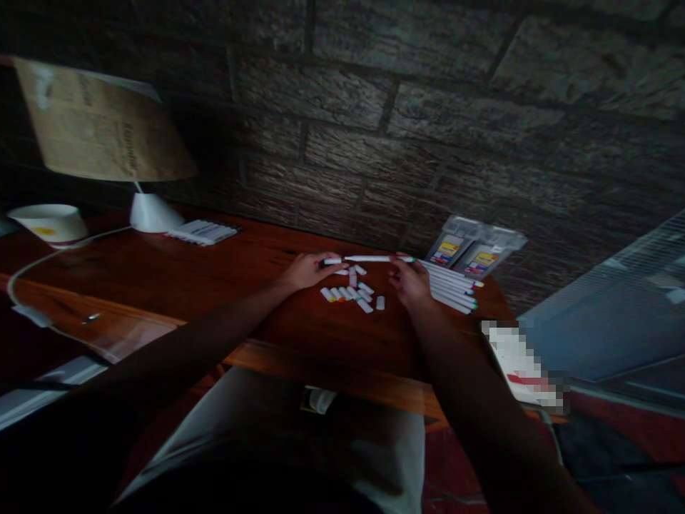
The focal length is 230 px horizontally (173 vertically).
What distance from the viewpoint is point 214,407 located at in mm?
384

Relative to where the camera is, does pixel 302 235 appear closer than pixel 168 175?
No

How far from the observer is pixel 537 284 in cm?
58.7

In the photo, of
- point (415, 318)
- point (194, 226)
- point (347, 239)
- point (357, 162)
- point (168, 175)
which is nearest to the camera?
point (415, 318)

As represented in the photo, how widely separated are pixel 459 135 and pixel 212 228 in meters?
0.580

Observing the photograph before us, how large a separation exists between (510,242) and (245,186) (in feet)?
2.149

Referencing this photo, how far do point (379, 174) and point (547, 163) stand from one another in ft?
1.033

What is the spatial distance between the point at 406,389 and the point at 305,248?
42.6cm

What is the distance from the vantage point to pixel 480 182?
459 mm

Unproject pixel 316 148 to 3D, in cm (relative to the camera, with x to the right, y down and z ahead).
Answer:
(-5.3, -31.1, 49.6)

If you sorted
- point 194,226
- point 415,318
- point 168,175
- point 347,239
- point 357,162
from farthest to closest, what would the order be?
point 347,239 → point 194,226 → point 357,162 → point 168,175 → point 415,318

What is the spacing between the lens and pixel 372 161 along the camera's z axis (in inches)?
19.25

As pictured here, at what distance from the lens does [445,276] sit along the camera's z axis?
20.12 inches

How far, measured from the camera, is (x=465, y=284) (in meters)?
0.497

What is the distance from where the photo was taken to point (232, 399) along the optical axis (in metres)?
0.393

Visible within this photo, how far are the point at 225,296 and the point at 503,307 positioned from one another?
553 mm

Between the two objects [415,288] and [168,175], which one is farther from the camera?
[168,175]

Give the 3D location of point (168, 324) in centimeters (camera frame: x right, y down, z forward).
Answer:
(-21.4, 11.2, 29.3)

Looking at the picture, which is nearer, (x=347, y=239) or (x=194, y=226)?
(x=194, y=226)

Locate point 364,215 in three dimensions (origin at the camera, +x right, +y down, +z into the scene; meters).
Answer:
(0.059, -0.139, 0.576)

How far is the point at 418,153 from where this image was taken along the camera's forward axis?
45.3cm

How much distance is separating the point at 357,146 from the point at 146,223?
1.613 ft

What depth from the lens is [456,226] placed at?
0.470 meters
